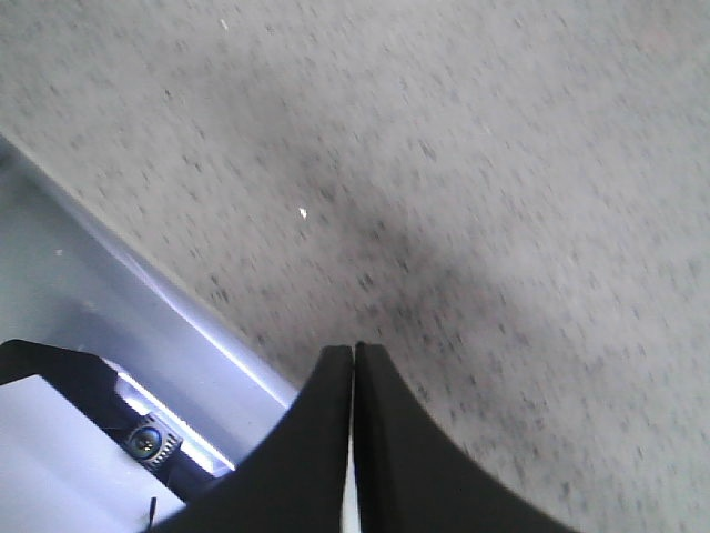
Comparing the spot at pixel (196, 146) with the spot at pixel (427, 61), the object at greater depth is the spot at pixel (427, 61).
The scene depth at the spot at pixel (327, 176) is 234 millimetres.
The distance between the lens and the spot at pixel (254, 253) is 216 millimetres.
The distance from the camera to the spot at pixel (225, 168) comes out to 226 millimetres.
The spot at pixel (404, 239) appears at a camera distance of 230 millimetres.
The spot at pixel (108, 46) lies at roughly 238 millimetres from the camera.
